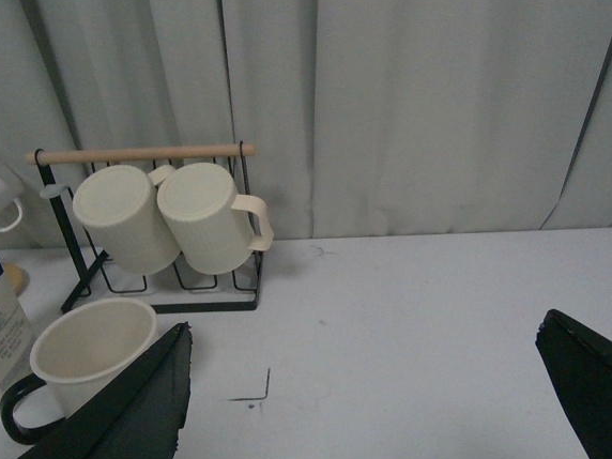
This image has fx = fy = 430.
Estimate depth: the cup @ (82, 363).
about 0.378 meters
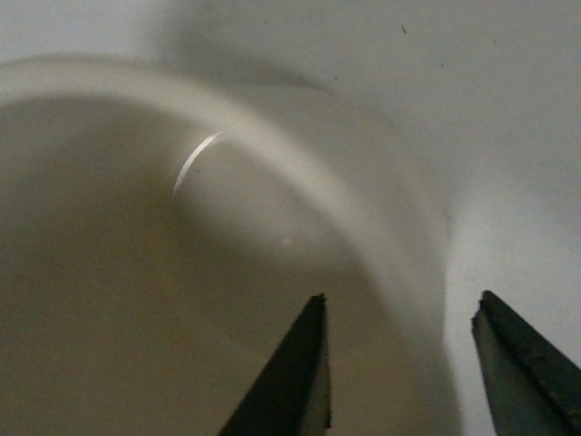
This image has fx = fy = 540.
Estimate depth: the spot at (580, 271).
about 0.134 meters
